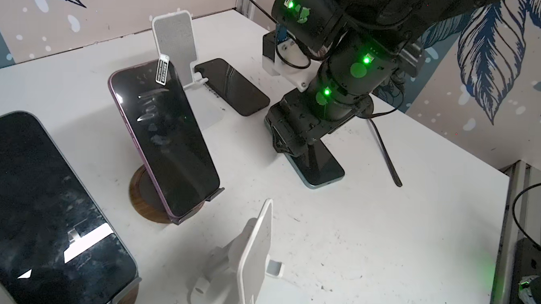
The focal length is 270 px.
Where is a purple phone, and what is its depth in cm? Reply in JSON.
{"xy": [154, 107], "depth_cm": 26.9}
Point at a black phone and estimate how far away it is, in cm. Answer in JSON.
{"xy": [318, 167], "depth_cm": 40.5}
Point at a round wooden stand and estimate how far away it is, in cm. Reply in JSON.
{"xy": [144, 196], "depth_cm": 31.9}
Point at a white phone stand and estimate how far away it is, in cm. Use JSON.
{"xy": [243, 295], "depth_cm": 19.9}
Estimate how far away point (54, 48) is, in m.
0.50
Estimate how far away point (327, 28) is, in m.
0.25
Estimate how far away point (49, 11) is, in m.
0.47
